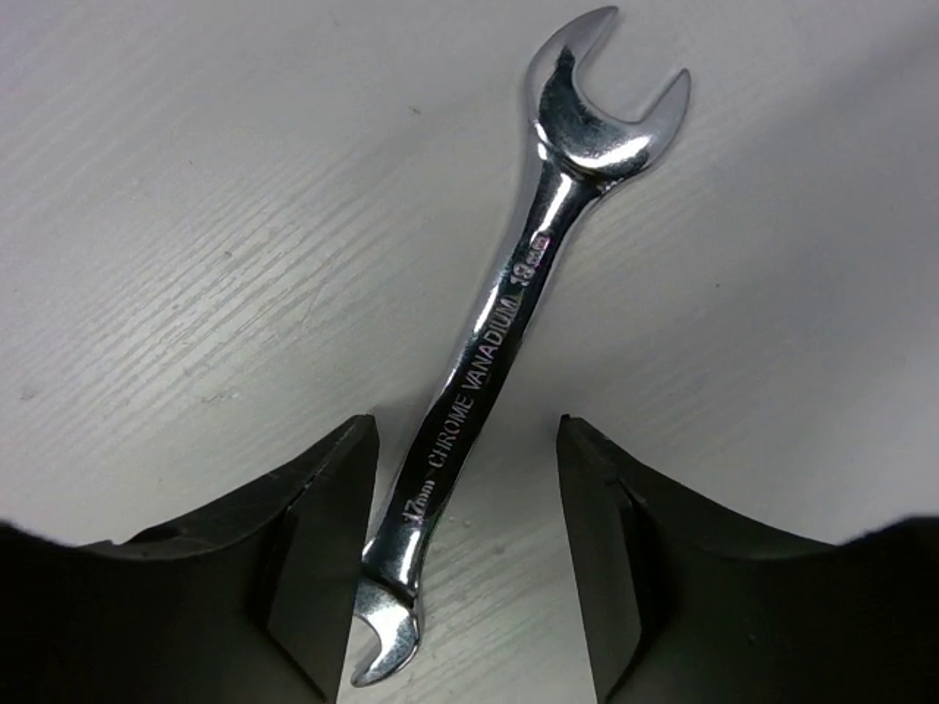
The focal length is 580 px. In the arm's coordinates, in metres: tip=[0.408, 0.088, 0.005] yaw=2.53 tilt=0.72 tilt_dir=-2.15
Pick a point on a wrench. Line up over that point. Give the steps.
Wrench: at (584, 153)
Going straight down, the gripper lands at: (464, 430)
Error right in the image ≈ 0.029 m
Error up in the image ≈ 0.068 m
Image right, in the arm's axes = (cos(yaw), sin(yaw)) = (cos(2.53), sin(2.53)) = (-0.819, 0.574)
Image up, in the arm's axes = (-sin(yaw), cos(yaw)) = (-0.574, -0.819)
Move = error right * image right + error up * image up = 0.029 * (-0.819, 0.574) + 0.068 * (-0.574, -0.819) = (-0.063, -0.039) m
New position = tip + move = (0.408, 0.088) + (-0.063, -0.039) = (0.345, 0.049) m
Length of the move = sqrt((-0.063)^2 + (-0.039)^2) = 0.074 m
Lined up before the move (within 0.02 m)? 0.074 >= 0.02, so no
